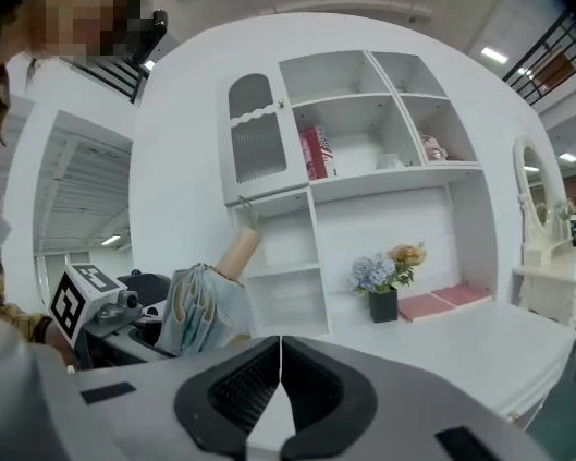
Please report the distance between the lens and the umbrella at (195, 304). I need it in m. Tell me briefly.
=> The camera is separated from the umbrella at (195, 304) by 0.117 m.
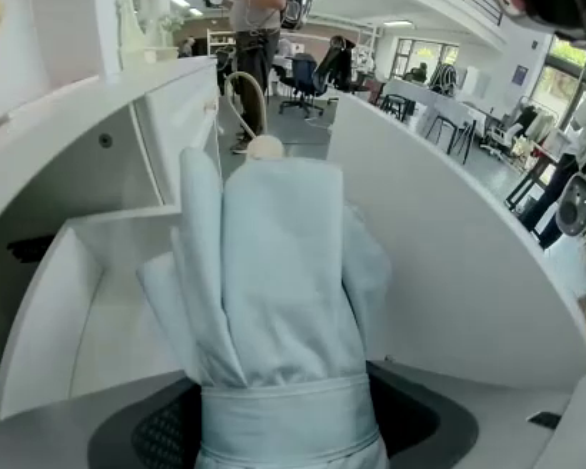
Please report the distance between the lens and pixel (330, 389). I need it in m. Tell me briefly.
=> The camera is separated from pixel (330, 389) by 0.063 m.
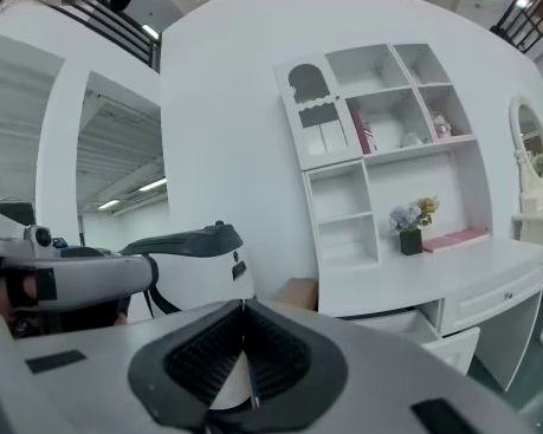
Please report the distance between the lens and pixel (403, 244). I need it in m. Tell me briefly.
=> The camera is separated from pixel (403, 244) by 0.821 m.
